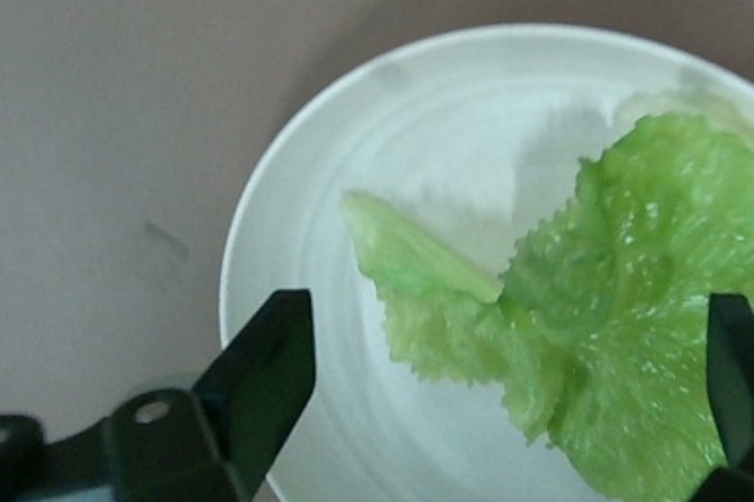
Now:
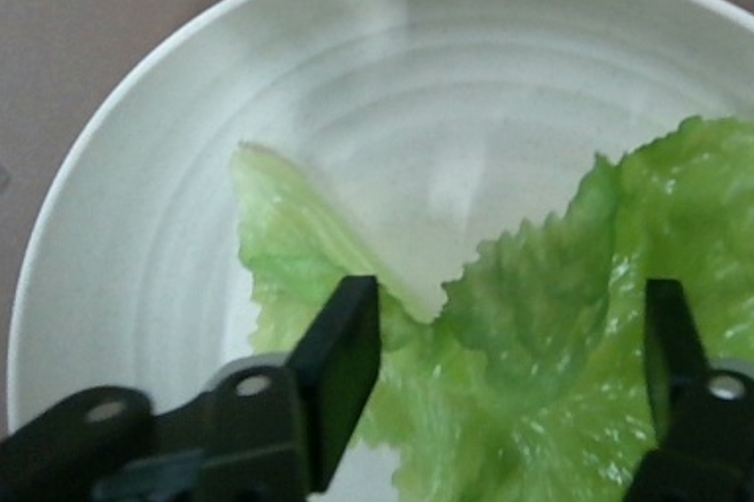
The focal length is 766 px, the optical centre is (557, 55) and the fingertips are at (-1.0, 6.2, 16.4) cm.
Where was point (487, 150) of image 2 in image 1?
[512, 162]
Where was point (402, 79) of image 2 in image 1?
[441, 125]
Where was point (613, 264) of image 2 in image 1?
[615, 227]
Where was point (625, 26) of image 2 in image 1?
[583, 59]
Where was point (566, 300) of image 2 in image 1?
[583, 262]
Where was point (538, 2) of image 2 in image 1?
[519, 57]
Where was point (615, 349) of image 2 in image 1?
[633, 284]
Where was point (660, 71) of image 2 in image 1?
[615, 84]
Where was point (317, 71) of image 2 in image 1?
[382, 133]
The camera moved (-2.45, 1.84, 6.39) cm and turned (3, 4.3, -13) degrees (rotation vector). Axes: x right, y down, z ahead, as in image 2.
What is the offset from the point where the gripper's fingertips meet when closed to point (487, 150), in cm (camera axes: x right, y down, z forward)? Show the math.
Match in image 1: (512, 162)
Lens distortion: small
Corrected for the turn = (512, 162) rotated by (-3, -4.3, 13) degrees = (426, 184)
Parallax in x = 426 − 487 = -61 px
Pixels from centre = 426 − 557 = -131 px
Depth = (focal length × move right − pixels from centre × move ahead) ÷ parallax = (766 × (-2.45) − (-131) × 6.39) ÷ (-61) = (-1876.7 − (-837.09)) ÷ (-61) = -1039.61 ÷ (-61) = 17.0 cm
Right of the camera = (x − centre x) × depth ÷ focal length = (487 − 557) × 17.0 ÷ 766 = -1.6 cm
Down from the camera = (y − centre y) × depth ÷ focal length = (150 − 55) × 17.0 ÷ 766 = 2.1 cm
From the fingertips = (right, down, depth) − fingertips = (-1.6, 2.1, 17.0) − (-1.0, 6.2, 16.4) = (-0.6, -4.1, 0.6) cm
Between the fingers? no
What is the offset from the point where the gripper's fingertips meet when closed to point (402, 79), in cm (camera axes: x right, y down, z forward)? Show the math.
Match in image 1: (441, 125)
Lens distortion: small
Corrected for the turn = (441, 125) rotated by (-3, -4.3, 13) degrees = (363, 132)
Parallax in y = 132 − 79 = 53 px
Pixels from centre = 132 − 55 = 77 px
Depth = (focal length × move down − pixels from centre × move ahead) ÷ parallax = (766 × 1.84 − 77 × 6.39) ÷ 53 = (1409.44 − 492.03) ÷ 53 = 917.41 ÷ 53 = 17.3 cm
Right of the camera = (x − centre x) × depth ÷ focal length = (402 − 557) × 17.3 ÷ 766 = -3.5 cm
Down from the camera = (y − centre y) × depth ÷ focal length = (79 − 55) × 17.3 ÷ 766 = 0.5 cm
From the fingertips = (right, down, depth) − fingertips = (-3.5, 0.5, 17.3) − (-1.0, 6.2, 16.4) = (-2.5, -5.7, 0.9) cm
Between the fingers? no
